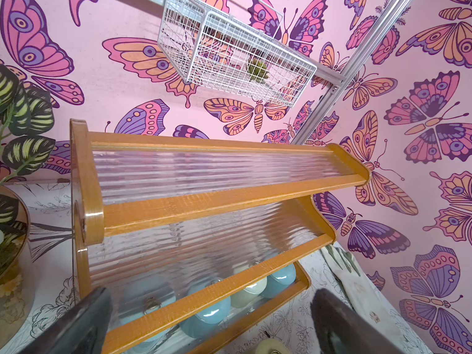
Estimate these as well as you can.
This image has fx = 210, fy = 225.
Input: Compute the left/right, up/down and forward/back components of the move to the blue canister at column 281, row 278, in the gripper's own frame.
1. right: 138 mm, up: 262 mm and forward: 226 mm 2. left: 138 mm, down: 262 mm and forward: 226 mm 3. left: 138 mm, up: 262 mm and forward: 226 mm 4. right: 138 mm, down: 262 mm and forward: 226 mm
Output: 4
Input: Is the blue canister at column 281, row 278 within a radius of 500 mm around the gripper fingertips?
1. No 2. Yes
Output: 2
